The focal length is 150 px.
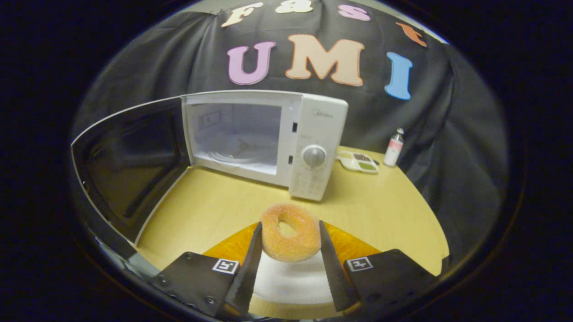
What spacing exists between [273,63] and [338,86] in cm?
34.8

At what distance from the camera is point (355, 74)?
1.788 feet

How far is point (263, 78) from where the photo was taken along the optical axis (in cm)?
62.3

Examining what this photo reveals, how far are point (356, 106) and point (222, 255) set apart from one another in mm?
789

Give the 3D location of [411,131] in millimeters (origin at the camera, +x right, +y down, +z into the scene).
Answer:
(733, -200, 606)

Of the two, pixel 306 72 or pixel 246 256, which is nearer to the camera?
pixel 246 256

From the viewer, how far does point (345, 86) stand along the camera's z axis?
1.932 ft

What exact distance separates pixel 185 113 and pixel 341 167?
52.9 centimetres

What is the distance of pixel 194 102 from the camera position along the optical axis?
29.4 centimetres

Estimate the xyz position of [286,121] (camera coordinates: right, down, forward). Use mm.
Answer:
(0, -89, 280)

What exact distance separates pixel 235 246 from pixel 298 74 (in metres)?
0.754

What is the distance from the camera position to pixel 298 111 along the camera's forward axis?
26.3 cm

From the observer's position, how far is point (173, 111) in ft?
0.870

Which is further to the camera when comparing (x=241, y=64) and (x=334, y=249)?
(x=241, y=64)

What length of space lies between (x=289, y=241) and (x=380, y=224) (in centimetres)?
27.4

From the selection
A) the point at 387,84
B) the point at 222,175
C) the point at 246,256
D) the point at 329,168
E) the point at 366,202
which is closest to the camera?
the point at 246,256

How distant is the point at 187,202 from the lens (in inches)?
10.74

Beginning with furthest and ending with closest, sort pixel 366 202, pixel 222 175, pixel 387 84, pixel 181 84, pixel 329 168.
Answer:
pixel 181 84 > pixel 387 84 > pixel 222 175 > pixel 366 202 > pixel 329 168

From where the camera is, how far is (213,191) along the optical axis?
1.065 ft

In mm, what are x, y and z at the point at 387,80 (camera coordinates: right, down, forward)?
(527, -485, 516)

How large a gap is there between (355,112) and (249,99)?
58.5 centimetres

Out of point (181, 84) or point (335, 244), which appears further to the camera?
point (181, 84)

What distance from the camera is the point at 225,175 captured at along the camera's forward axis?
39.0 centimetres
